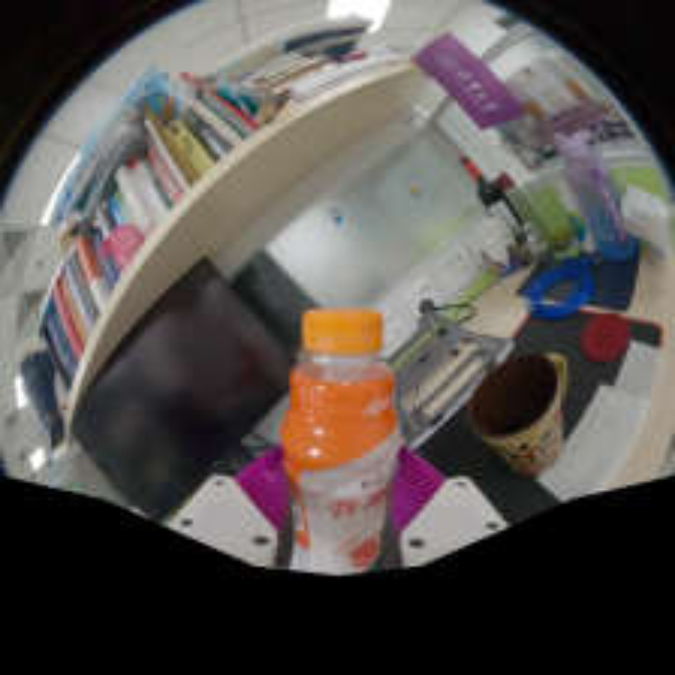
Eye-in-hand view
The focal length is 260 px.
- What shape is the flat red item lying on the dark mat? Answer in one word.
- Round
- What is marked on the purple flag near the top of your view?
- White writing and an emblem
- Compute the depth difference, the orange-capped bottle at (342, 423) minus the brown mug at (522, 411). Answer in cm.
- about -12 cm
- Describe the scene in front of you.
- You are facing an office desk, with a bottle of orange drink held up close between your gripper's fingers. Behind it are a dark monitor, a grey stand, a patterned mug and a coiled blue cable. A shelf packed with books and papers runs above the desk.
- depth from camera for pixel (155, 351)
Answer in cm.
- about 42 cm
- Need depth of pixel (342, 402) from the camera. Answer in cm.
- about 9 cm
